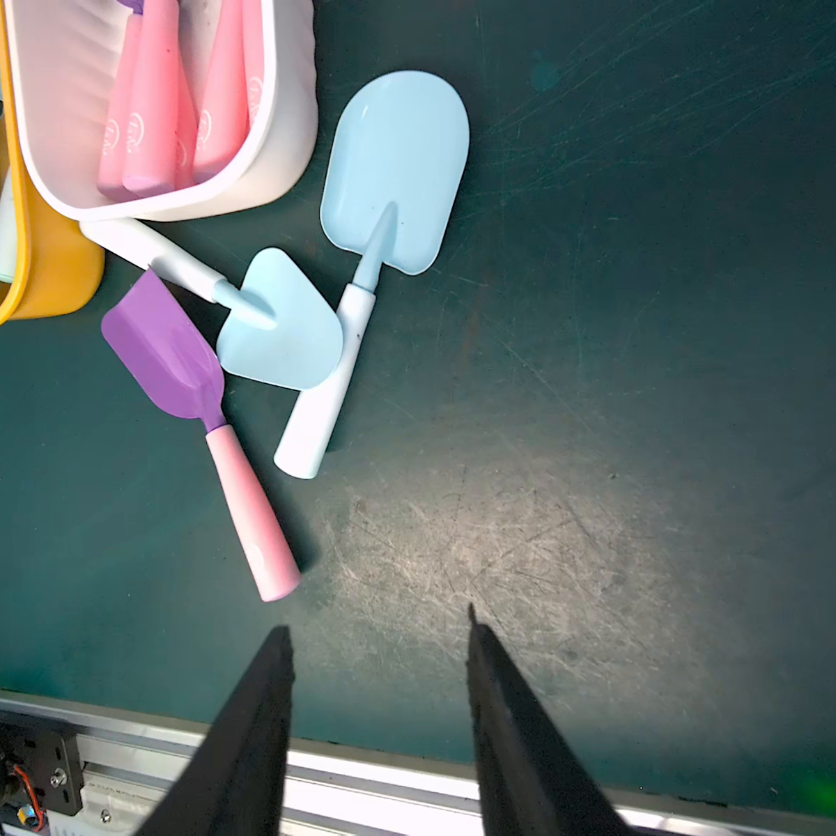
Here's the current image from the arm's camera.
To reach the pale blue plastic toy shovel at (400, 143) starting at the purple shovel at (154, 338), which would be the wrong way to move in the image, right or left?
left
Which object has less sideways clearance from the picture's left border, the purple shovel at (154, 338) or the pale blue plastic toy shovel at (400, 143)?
the purple shovel
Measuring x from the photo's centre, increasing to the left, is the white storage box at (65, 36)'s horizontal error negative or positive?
positive
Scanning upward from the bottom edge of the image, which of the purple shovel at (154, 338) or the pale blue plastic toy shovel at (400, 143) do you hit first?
the purple shovel
